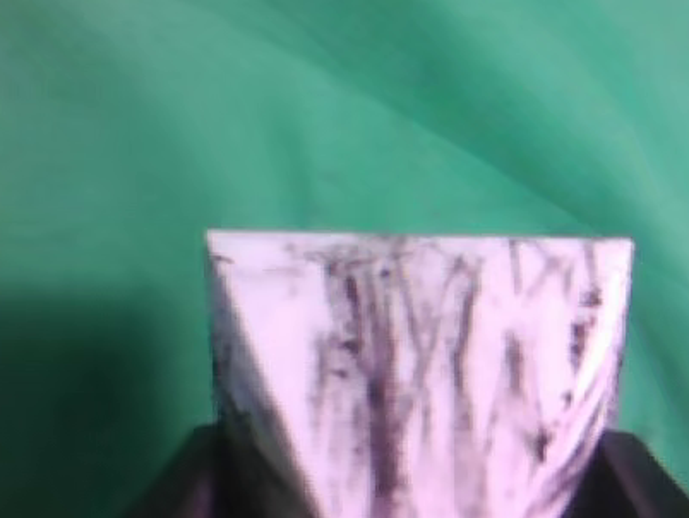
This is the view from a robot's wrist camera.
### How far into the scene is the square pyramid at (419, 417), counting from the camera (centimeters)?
10.0 cm

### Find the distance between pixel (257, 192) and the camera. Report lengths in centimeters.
25.3 cm

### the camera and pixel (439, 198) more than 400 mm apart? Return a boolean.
false

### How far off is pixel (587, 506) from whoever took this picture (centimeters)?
10.3 cm

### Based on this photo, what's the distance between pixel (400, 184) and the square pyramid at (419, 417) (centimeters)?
15.8 cm

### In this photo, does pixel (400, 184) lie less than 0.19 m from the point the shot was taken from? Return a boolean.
false

